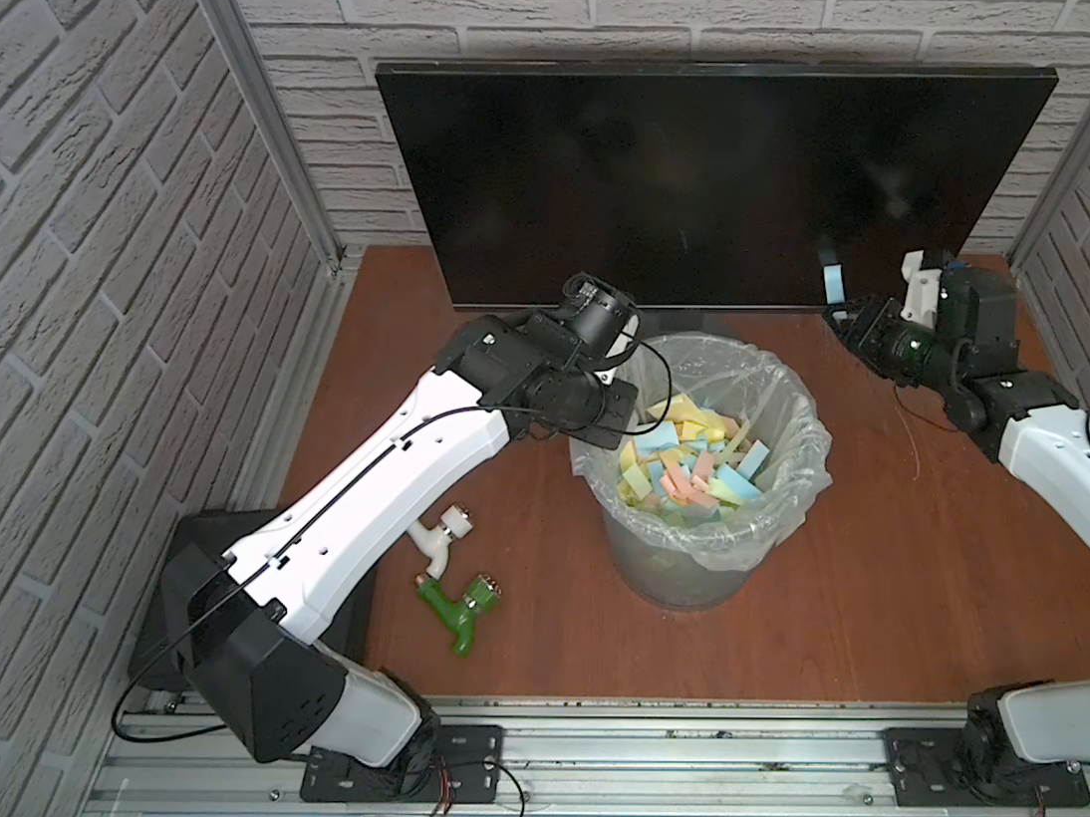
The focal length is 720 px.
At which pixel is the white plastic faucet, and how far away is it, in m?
(431, 542), 0.896 m
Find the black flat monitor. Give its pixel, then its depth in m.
(704, 185), 0.977 m
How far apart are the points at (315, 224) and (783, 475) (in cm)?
88.2
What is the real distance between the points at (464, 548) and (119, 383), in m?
0.420
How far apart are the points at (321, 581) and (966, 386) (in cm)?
52.9
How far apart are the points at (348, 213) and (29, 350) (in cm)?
60.2
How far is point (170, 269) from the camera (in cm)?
84.0
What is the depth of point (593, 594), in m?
0.872
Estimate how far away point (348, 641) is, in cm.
78.1
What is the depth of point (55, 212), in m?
0.669
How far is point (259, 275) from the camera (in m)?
1.048
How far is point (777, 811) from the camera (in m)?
0.734
